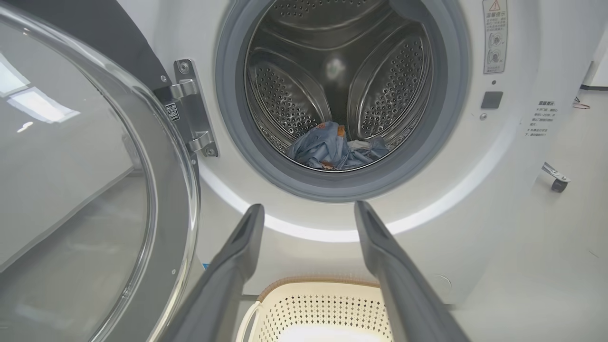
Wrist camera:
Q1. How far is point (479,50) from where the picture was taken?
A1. Estimated at 10.8 in.

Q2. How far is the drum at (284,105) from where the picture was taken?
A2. Estimated at 26.2 in.

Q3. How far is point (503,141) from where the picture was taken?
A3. Estimated at 11.8 in.

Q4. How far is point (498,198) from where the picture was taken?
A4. Estimated at 13.1 in.

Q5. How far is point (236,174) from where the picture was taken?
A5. Estimated at 15.6 in.

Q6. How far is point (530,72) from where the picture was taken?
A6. Estimated at 10.1 in.

